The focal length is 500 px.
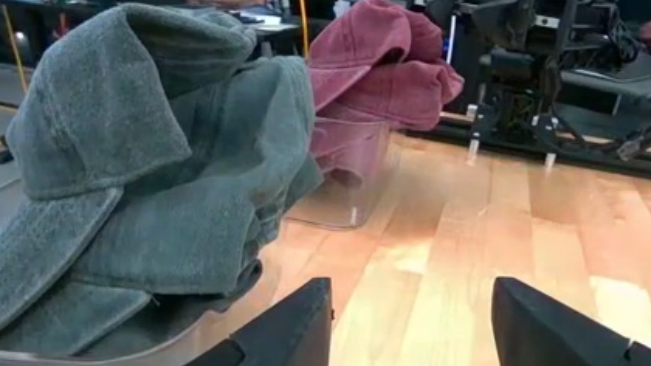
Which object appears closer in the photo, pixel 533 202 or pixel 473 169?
pixel 533 202

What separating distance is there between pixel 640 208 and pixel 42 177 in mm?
613

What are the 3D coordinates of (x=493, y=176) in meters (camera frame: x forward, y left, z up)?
(0.639, -0.220, 0.009)

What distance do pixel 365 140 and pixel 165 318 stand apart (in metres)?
0.285

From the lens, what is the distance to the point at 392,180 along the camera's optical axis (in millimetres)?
601

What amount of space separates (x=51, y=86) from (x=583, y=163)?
2.231 ft

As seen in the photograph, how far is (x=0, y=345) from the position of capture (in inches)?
8.56

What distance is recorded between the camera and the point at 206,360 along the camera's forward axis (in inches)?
2.80

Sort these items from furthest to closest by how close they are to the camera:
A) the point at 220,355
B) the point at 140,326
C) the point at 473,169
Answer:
the point at 473,169, the point at 140,326, the point at 220,355

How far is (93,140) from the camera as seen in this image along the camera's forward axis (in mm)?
197

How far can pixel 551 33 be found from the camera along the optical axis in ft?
1.734

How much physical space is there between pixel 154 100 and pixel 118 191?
0.042 meters

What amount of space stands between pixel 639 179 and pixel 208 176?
0.655 metres

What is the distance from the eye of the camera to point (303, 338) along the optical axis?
81mm

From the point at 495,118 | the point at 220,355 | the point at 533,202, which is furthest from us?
the point at 495,118

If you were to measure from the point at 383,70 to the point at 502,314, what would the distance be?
0.385m

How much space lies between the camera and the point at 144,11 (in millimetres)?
189

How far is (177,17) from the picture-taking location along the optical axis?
0.201m

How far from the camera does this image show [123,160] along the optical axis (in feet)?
0.644

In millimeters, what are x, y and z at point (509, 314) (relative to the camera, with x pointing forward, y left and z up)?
(94, -36, -26)

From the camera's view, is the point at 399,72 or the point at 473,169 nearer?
the point at 399,72

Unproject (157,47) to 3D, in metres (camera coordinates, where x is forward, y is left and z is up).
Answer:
(0.207, 0.065, 0.053)
